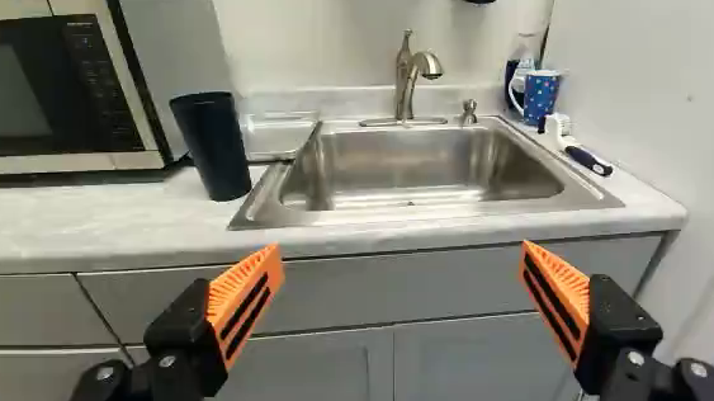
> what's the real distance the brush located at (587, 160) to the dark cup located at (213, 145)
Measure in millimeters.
698 millimeters
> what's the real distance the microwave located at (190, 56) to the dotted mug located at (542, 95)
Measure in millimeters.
860 millimeters
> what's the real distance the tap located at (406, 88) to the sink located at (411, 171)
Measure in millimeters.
240 millimeters
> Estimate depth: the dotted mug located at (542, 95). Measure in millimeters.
826 millimeters
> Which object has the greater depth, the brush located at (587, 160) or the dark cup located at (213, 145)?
the brush
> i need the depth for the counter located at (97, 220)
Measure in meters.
0.479 meters
